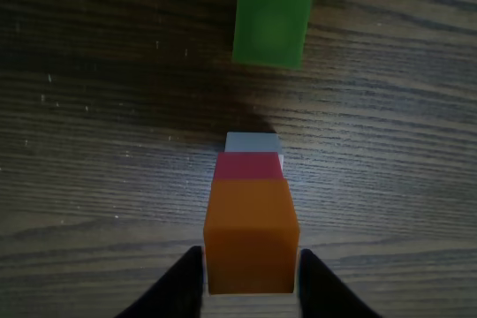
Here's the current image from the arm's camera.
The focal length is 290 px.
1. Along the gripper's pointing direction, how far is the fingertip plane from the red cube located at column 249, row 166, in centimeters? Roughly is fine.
About 3 cm
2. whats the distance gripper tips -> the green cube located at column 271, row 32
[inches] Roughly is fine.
About 3 in
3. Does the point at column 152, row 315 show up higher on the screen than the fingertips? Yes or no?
No
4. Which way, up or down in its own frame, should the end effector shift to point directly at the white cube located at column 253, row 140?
Up
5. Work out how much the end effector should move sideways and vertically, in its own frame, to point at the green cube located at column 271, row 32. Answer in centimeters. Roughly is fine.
Right 1 cm, up 7 cm
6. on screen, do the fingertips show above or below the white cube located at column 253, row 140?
Below
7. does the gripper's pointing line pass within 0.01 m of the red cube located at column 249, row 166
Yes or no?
No
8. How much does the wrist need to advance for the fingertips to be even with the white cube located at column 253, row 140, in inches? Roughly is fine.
About 2 in
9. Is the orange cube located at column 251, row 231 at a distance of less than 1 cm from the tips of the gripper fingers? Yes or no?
No
